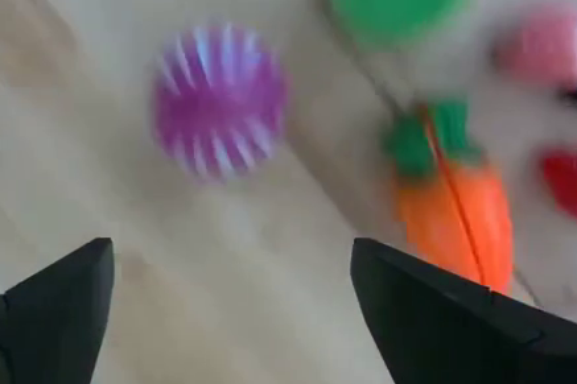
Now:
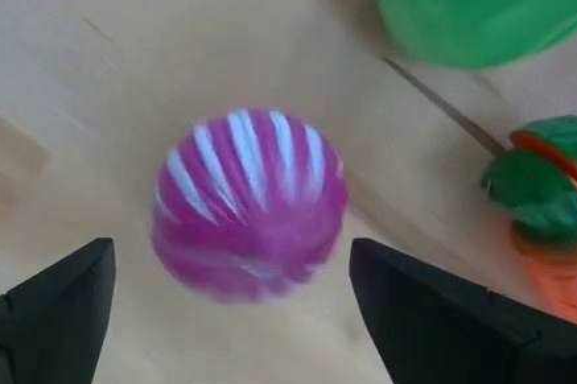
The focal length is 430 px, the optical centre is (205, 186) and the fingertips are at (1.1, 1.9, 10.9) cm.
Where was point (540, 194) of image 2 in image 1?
[411, 145]
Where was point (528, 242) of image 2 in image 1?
[401, 178]
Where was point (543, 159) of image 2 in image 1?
[419, 121]
